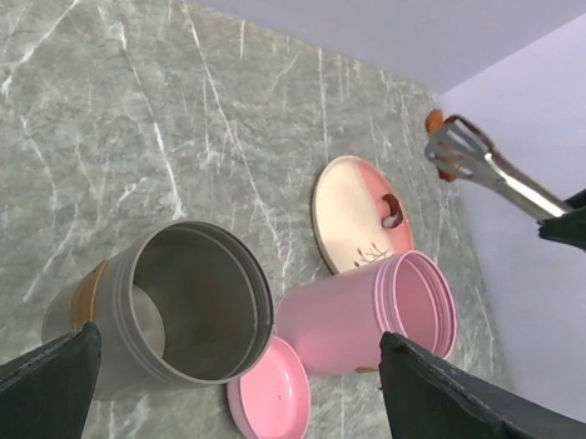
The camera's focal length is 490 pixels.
> Approach-axis distance from fingertips to the lunch box near (x=366, y=323), please. Give it in cm.
17.6 centimeters
> In this wrist-cam shot, is the lunch box near (x=366, y=323) on the left or the right side of the fingers?
right
